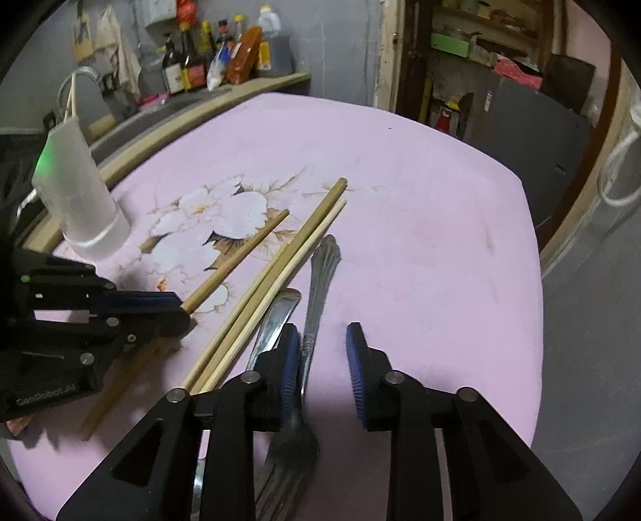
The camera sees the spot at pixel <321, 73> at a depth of 567 millimeters.
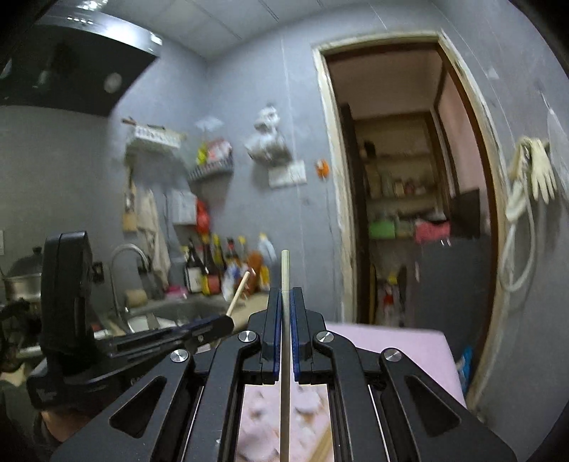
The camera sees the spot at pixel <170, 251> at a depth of 973 millimeters.
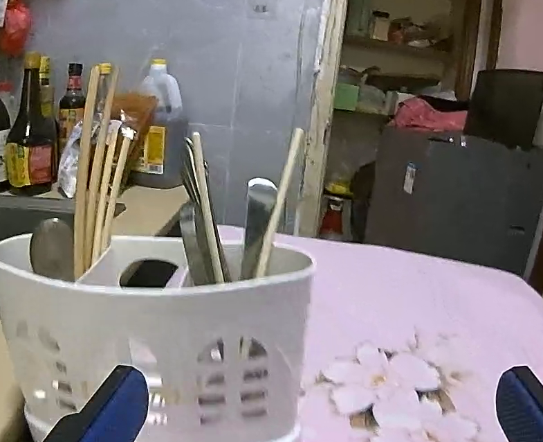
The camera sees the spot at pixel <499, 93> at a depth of 1455 millimeters.
